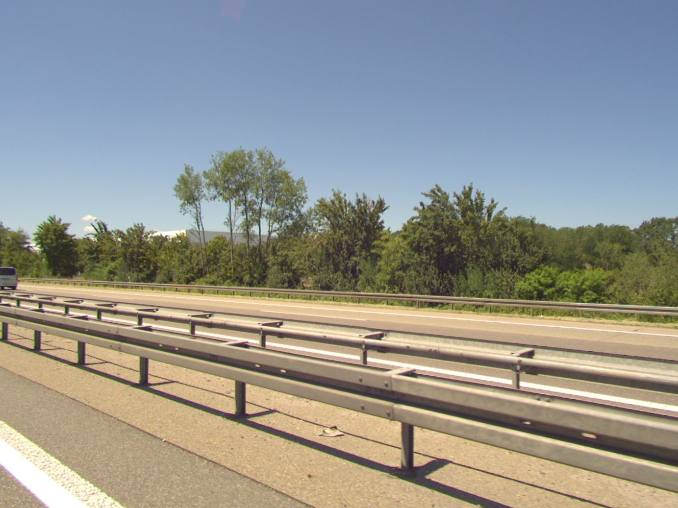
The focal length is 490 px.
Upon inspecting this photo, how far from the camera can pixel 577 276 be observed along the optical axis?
75.0 ft

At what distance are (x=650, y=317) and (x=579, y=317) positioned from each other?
3017mm

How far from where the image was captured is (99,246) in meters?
59.2

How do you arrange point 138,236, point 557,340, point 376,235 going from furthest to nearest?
point 138,236 > point 376,235 > point 557,340

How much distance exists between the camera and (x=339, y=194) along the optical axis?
117ft

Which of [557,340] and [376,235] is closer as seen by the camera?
[557,340]

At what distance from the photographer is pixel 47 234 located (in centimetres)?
6762

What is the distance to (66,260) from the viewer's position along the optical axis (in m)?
68.4

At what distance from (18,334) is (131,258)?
1710 inches

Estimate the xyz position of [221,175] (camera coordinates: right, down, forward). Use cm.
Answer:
(-955, -623, 3963)

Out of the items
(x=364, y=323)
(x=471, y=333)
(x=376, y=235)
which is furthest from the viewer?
(x=376, y=235)

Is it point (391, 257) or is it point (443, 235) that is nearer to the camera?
point (443, 235)

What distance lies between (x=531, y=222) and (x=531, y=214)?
46 centimetres

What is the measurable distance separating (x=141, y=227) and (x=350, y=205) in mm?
30035

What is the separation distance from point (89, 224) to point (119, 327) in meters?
54.0

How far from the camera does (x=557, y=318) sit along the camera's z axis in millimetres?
20307

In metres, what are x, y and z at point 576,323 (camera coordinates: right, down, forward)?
(8.92, 2.55, 18.48)

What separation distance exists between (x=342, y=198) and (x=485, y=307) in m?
12.6

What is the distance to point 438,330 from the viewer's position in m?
14.7

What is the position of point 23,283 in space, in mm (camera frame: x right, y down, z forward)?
(-24942, 2280, 38403)

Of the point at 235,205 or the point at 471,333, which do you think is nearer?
the point at 471,333

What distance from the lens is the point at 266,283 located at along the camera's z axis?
37.4 meters

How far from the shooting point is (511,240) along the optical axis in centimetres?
2581
